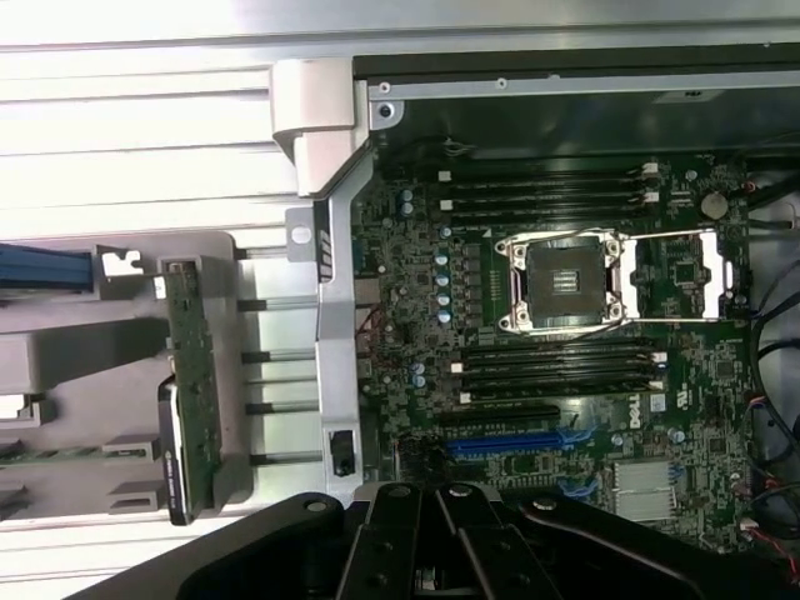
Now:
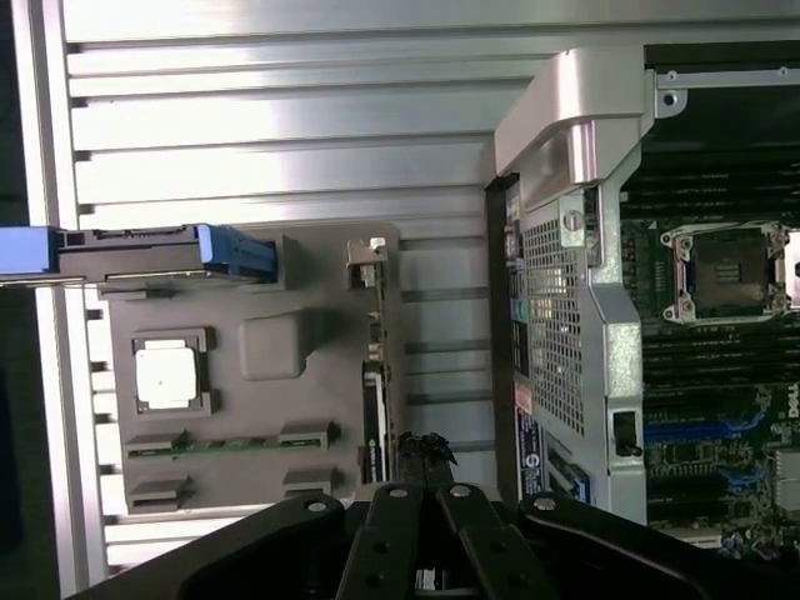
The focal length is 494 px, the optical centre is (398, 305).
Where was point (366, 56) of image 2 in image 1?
[202, 64]
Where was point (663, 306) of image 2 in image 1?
[499, 316]
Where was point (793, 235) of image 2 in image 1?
[628, 243]
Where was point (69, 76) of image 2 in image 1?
out of view
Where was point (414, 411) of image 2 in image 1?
[252, 421]
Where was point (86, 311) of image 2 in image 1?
out of view
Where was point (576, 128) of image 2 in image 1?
[297, 140]
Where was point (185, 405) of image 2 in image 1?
[14, 415]
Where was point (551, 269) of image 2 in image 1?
hidden
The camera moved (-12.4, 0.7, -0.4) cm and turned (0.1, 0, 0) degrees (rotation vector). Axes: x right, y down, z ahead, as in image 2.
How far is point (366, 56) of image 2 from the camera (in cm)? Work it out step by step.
Same point in image 1: (202, 64)
Lens distortion: small
Without the rotation = (202, 64) rotated by (-0.1, 0, 0) degrees = (202, 65)
Disparity in x = 202 - 366 = -164 px
Pixels from centre = 202 - 398 = -196 px
Depth = (focal length * move right - pixels from centre * move ahead) / disparity = (494 * (-12.4) - (-196) * (-0.4)) / (-164) = (-6125.6 - 78.4) / (-164) = -6204 / (-164) = 37.8 cm
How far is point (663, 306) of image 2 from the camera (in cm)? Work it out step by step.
Same point in image 1: (499, 316)
Lens distortion: small
Without the rotation = (499, 316) rotated by (-0.1, 0, 0) degrees = (499, 317)
Disparity in x = 499 - 663 = -164 px
Pixels from centre = 499 - 398 = 101 px
Depth = (focal length * move right - pixels from centre * move ahead) / disparity = (494 * (-12.4) - 101 * (-0.4)) / (-164) = (-6125.6 - (-40.4)) / (-164) = -6085.2 / (-164) = 37.1 cm
